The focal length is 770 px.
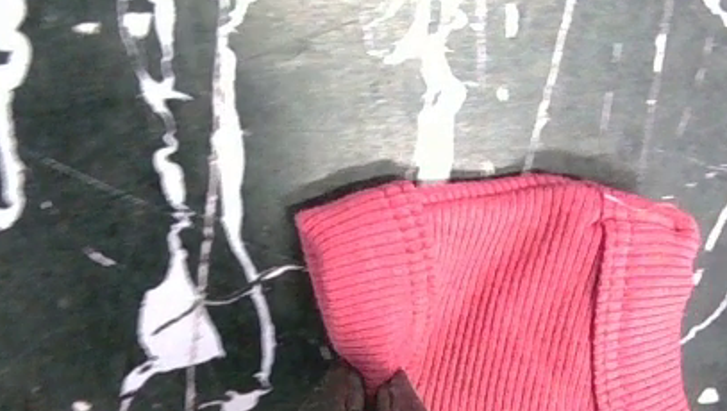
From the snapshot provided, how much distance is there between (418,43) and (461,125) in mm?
16

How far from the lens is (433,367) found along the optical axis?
0.14m

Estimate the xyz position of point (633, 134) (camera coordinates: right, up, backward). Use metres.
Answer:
(0.050, 0.013, -0.145)

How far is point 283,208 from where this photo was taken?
133 millimetres

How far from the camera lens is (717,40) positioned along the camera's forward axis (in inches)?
5.62

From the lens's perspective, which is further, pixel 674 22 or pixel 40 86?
pixel 674 22

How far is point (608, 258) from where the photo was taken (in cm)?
14.1

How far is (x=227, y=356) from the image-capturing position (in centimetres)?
14.0

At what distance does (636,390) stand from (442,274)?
0.05 meters

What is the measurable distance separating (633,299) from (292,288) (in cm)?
6.4

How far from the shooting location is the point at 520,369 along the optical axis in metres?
0.14

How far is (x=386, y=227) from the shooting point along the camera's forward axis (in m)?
0.13

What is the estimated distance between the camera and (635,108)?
14.3 centimetres

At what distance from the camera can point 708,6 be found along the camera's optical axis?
140 millimetres

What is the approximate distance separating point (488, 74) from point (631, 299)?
0.05 meters

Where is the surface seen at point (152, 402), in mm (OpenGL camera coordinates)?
(-39, -36, -140)

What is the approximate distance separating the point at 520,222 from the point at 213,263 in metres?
0.06

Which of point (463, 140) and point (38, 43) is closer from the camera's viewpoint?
point (38, 43)

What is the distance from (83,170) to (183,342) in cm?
3.5

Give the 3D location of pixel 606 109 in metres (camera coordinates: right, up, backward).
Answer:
(0.044, 0.017, -0.142)
